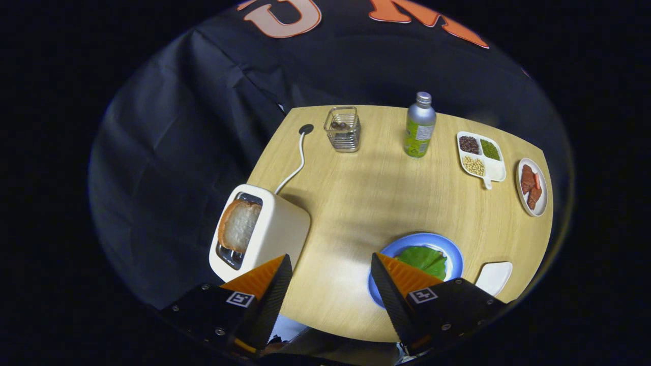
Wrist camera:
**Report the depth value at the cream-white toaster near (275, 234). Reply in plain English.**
The depth of the cream-white toaster near (275, 234) is 10.5 inches.

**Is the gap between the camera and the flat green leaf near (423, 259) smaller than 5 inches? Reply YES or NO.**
NO

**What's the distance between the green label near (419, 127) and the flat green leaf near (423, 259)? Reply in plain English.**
Measured in 3D, the distance from the green label near (419, 127) to the flat green leaf near (423, 259) is 11.7 inches.

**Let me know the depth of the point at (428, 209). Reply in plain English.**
Relative to the camera, the point at (428, 209) sits at a depth of 12.7 inches.

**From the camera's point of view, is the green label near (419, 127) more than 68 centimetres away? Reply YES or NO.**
NO

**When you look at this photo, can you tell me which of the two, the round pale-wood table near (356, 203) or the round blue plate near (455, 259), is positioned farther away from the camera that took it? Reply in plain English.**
Between the round pale-wood table near (356, 203) and the round blue plate near (455, 259), the more distant from the lens is the round pale-wood table.

